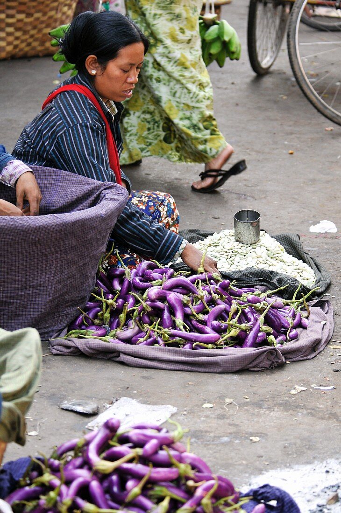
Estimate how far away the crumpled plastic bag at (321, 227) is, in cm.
379.9
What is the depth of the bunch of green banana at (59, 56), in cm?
413.7
